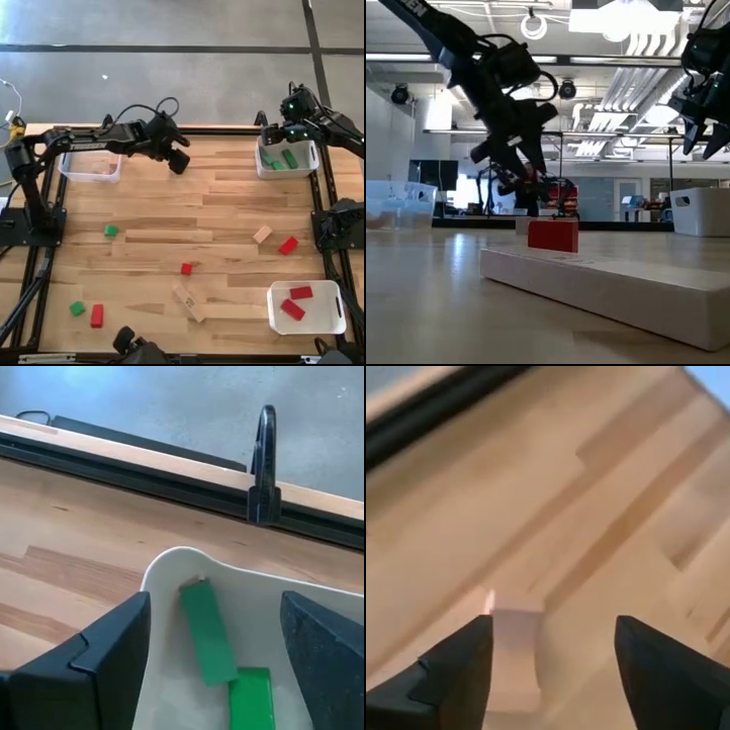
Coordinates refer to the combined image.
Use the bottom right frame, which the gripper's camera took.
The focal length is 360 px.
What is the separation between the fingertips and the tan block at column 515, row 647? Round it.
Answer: 10 centimetres
